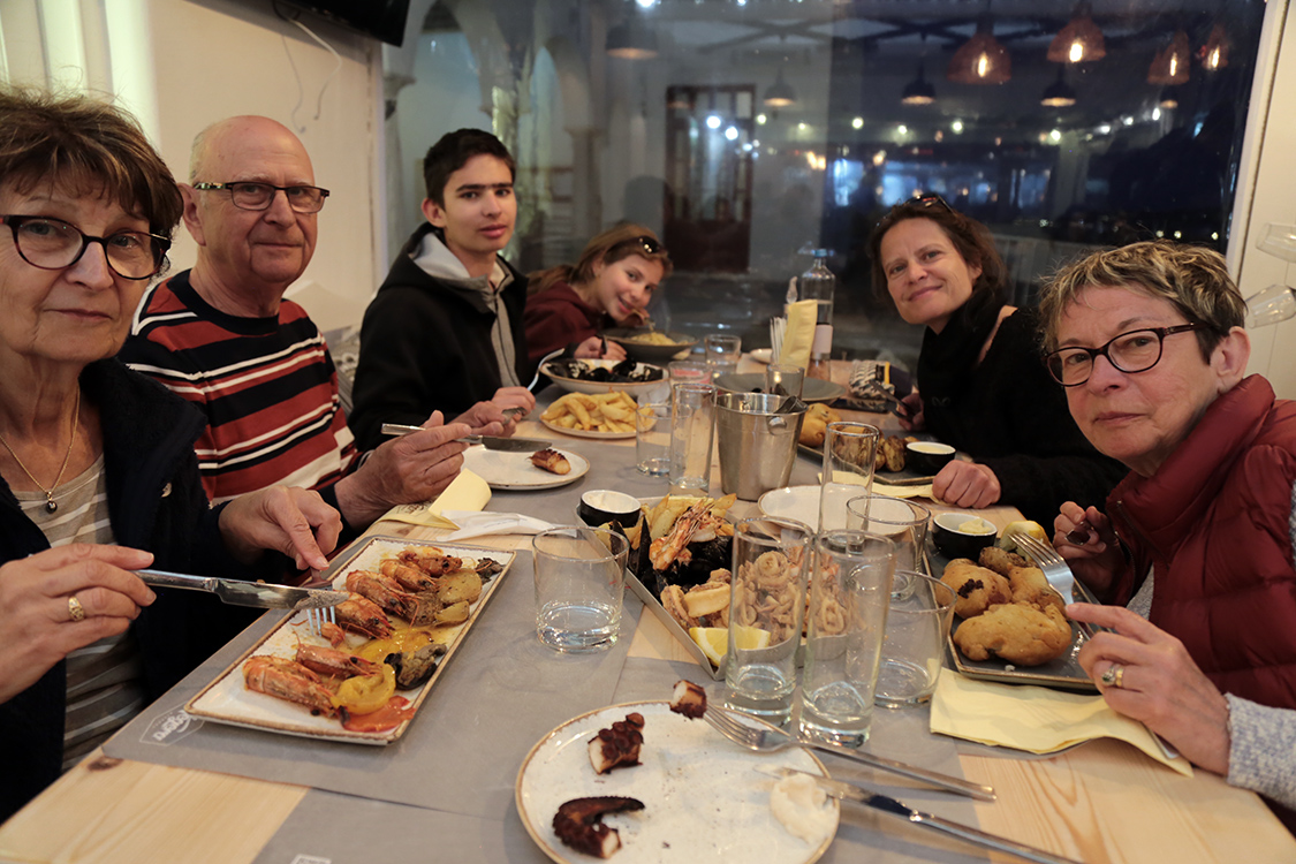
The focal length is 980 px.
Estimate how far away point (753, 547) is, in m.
0.64
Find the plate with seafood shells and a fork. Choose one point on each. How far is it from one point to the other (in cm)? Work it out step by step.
Plate with seafood shells: pixel (361, 645), depth ≈ 72.4 cm
Fork: pixel (869, 759), depth ≈ 59.8 cm
Difference across the image ≈ 35.0 cm
Depth difference = 72.4 - 59.8 = 12.6 cm
Total distance = sqrt(difference across the image^2 + depth difference^2) = sqrt(35.0^2 + 12.6^2) = 37.2 cm
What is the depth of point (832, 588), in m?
0.64
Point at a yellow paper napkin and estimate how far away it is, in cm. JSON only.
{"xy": [1036, 719], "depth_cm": 65.7}
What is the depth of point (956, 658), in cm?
71.7
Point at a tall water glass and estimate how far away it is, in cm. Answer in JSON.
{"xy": [846, 634], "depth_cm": 63.8}
